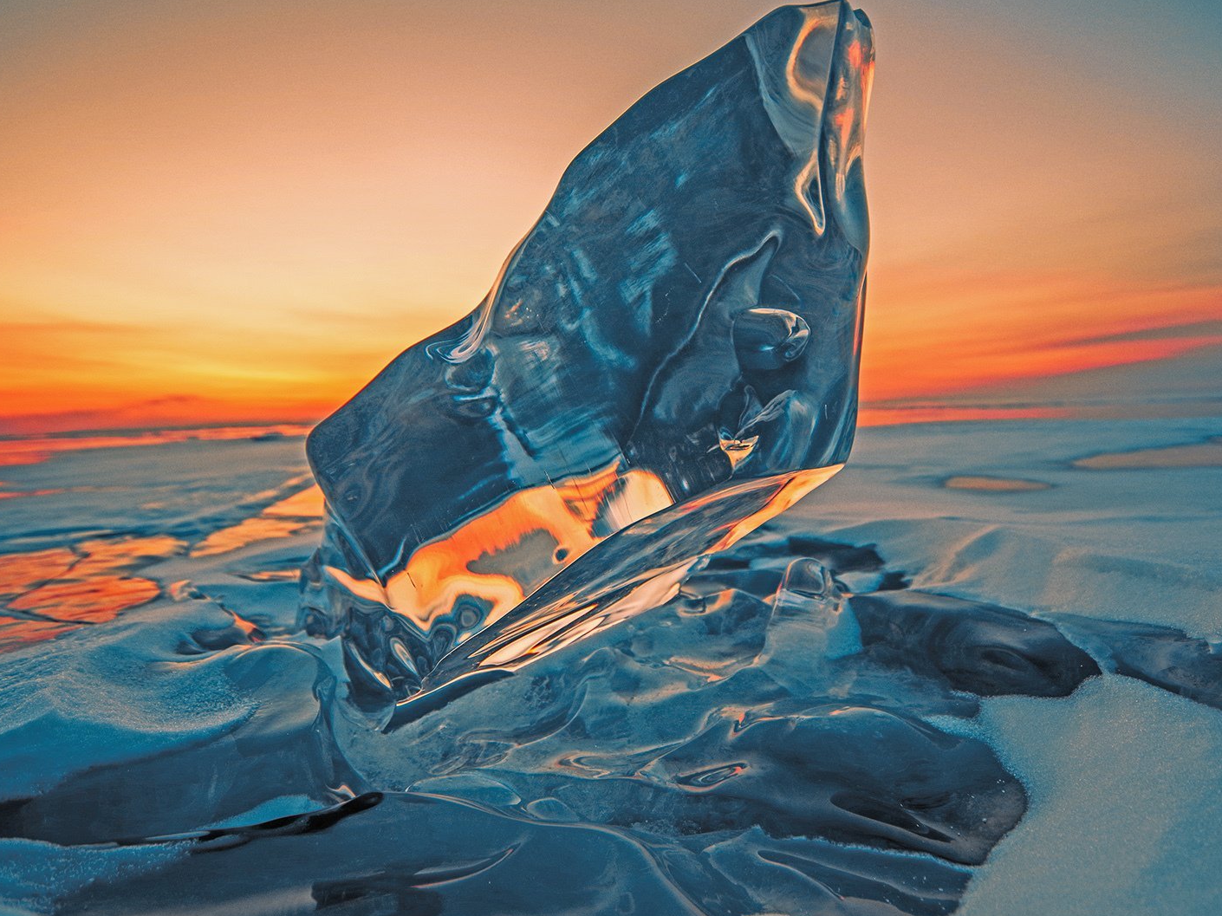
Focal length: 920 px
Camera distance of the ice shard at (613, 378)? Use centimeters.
Roughly 64.8 cm.
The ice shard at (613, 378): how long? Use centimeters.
Roughly 60.0 cm.
